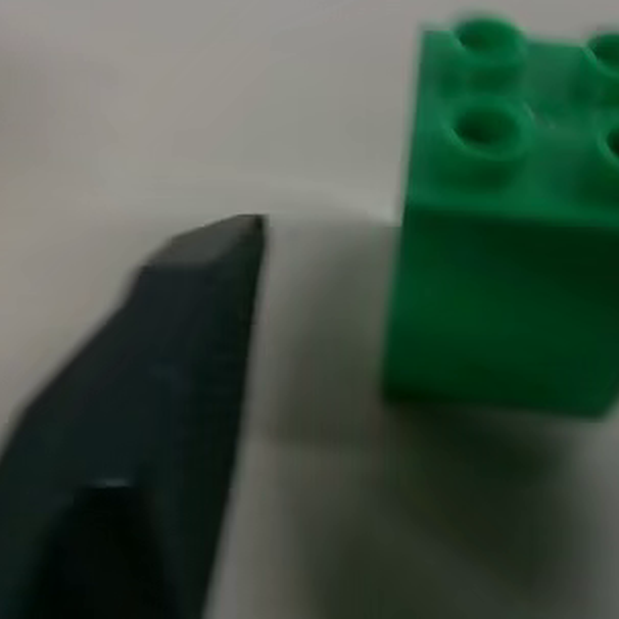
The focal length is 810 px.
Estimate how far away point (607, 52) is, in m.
0.10
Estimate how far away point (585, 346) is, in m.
0.10
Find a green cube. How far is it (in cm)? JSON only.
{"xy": [552, 233], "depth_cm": 8.2}
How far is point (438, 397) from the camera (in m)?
0.11
